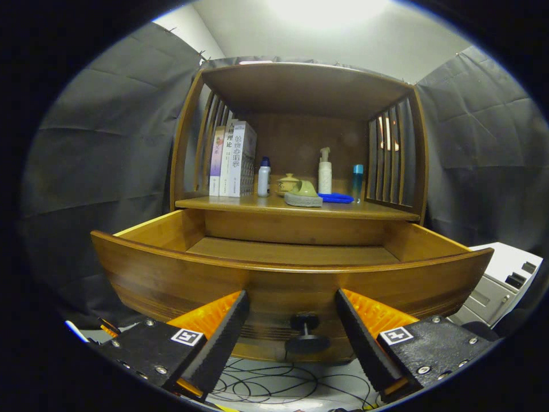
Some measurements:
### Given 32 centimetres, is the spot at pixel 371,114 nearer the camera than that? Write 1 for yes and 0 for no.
0

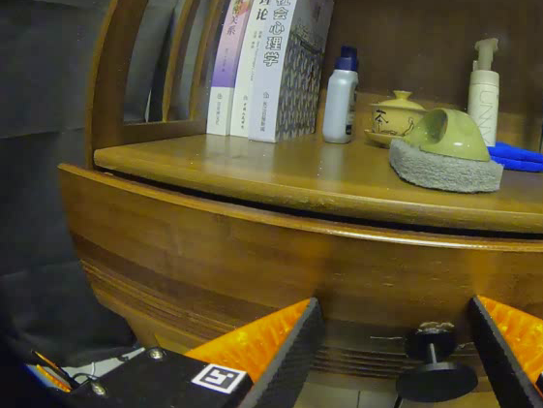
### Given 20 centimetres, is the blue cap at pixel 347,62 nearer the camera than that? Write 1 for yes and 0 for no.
0

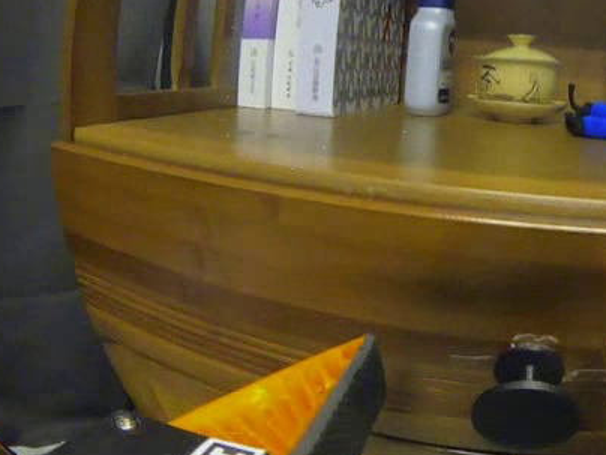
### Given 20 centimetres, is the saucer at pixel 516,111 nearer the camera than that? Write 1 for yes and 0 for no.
0

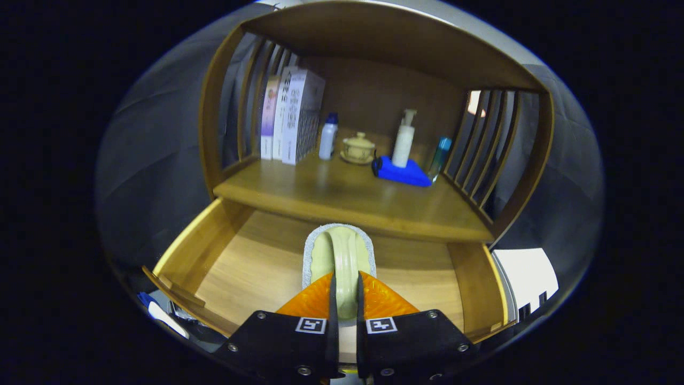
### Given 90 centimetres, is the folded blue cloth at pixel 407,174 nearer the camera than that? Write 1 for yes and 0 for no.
1

